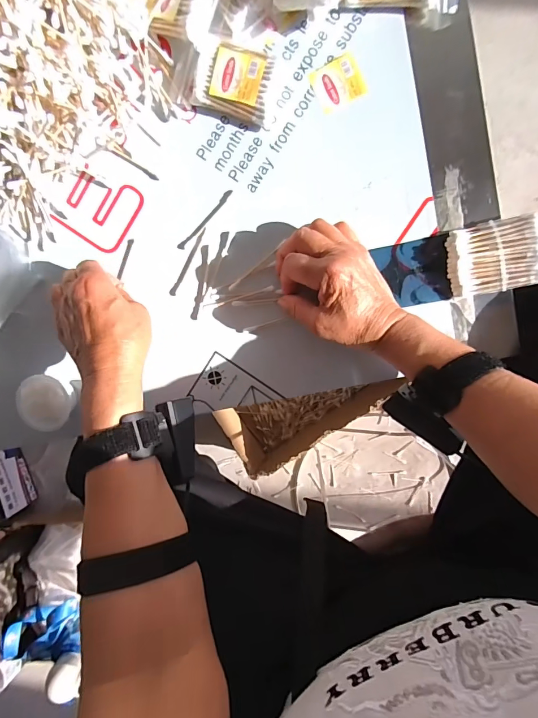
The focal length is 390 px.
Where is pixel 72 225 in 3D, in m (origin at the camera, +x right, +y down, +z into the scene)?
(-0.195, -0.133, 0.386)

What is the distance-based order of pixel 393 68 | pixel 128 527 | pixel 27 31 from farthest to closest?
pixel 393 68 → pixel 27 31 → pixel 128 527

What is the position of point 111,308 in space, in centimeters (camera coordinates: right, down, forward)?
(-12.7, -4.0, 31.3)

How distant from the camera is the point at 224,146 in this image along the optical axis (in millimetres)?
369

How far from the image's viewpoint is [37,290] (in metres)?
0.392

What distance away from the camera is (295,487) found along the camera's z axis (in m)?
0.857

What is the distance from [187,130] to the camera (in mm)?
370

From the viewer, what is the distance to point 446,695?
17.4cm

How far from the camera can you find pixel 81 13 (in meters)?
0.312

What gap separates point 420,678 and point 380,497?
0.704 meters

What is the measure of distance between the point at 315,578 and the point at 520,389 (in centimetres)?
24.4

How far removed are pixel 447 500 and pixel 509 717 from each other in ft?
0.740

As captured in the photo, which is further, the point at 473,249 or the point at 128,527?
the point at 473,249

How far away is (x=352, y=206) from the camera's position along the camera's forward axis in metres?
0.369

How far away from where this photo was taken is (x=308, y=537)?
0.402 meters

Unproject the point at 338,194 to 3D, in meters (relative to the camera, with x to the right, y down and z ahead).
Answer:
(0.066, -0.156, 0.369)

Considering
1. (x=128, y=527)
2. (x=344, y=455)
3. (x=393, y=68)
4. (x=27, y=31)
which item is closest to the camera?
(x=128, y=527)

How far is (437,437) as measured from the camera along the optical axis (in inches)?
13.42

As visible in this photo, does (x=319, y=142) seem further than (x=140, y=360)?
Yes

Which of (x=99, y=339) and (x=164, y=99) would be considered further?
(x=164, y=99)

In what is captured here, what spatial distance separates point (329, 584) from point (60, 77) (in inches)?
19.93

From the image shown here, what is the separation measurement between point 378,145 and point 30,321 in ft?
1.264

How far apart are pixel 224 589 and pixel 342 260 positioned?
0.304 meters
